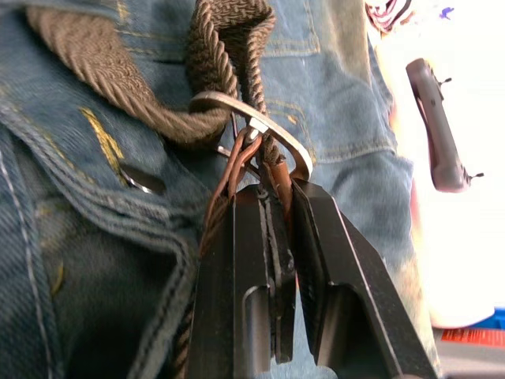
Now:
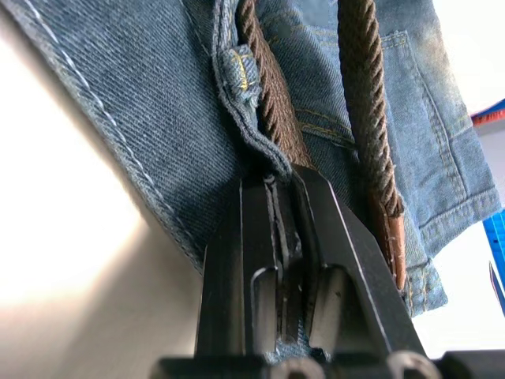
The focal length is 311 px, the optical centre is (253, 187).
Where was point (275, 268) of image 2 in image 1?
on the gripper
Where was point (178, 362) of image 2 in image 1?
on the gripper
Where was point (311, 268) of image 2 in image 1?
on the gripper
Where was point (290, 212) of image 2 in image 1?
on the gripper
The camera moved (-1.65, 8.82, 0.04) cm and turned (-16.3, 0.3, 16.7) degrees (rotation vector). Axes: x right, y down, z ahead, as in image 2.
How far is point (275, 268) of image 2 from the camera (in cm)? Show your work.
Same point in image 1: it moves with the camera, so can't triangulate
Depth ≈ 5.8 cm
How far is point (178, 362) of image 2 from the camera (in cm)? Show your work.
Same point in image 1: it moves with the camera, so can't triangulate
Depth ≈ 4.8 cm
